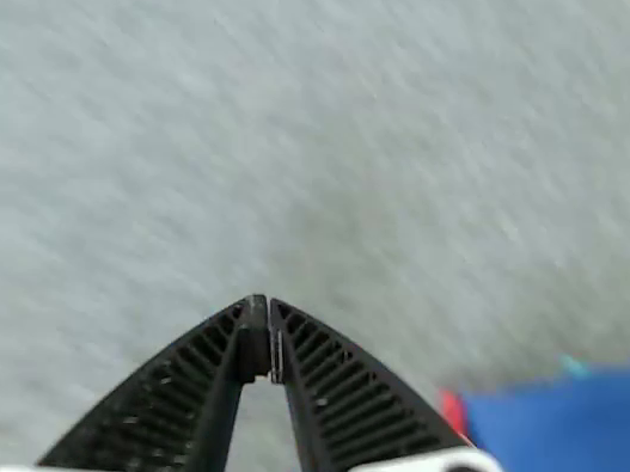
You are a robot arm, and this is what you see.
is the camera less than 13 inches away from the spot at x=490, y=177 No
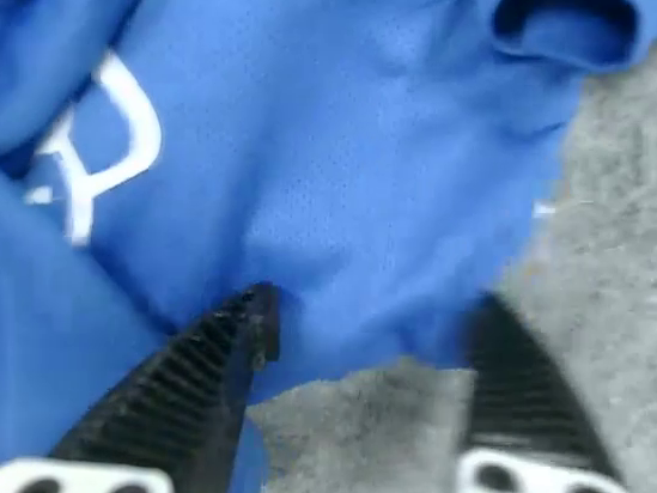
is the camera less than 6 inches away from the spot at x=528, y=436 Yes
